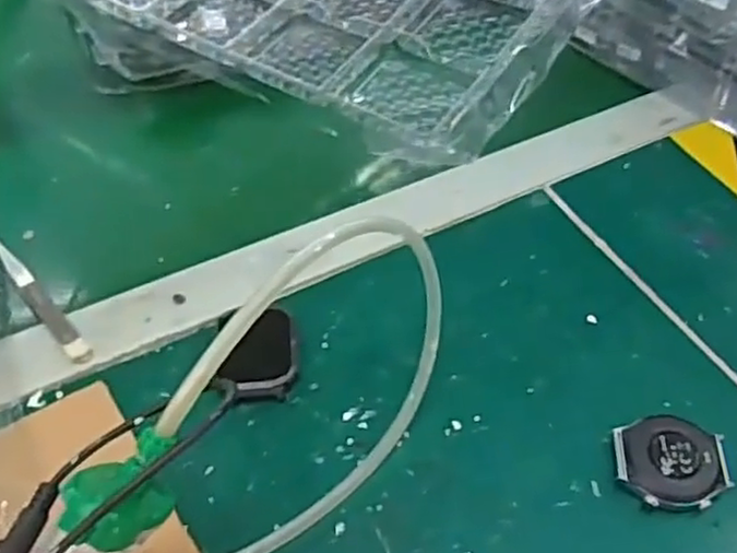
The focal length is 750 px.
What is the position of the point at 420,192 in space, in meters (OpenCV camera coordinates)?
(0.034, -0.051, 0.460)

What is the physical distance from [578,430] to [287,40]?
0.276 metres

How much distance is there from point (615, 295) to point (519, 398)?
0.090 meters

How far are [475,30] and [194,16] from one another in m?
0.176

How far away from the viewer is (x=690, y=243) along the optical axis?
1.443 feet

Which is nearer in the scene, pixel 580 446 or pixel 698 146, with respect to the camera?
pixel 580 446

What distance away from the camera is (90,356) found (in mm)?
387

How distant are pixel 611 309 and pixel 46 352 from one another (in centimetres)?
29.8

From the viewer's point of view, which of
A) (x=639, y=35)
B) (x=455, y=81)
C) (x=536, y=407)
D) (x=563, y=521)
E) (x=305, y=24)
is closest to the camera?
(x=563, y=521)

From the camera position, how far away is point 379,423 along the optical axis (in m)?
0.361

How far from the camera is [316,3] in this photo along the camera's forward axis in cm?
46.3

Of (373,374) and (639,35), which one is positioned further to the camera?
(639,35)

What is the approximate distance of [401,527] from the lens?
1.076 ft

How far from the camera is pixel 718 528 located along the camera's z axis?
32.1 cm

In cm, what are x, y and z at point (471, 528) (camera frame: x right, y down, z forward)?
(4.7, 11.2, 32.7)

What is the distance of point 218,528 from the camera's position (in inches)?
12.96

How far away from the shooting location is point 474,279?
0.418 metres

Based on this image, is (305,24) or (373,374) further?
(305,24)

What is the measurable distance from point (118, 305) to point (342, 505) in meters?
0.165

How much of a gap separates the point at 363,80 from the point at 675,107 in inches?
9.33

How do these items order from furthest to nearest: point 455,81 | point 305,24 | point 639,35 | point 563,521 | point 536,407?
1. point 639,35
2. point 305,24
3. point 455,81
4. point 536,407
5. point 563,521

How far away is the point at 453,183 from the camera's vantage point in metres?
0.467

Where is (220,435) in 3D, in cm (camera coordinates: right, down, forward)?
(-6.9, 7.6, 35.9)
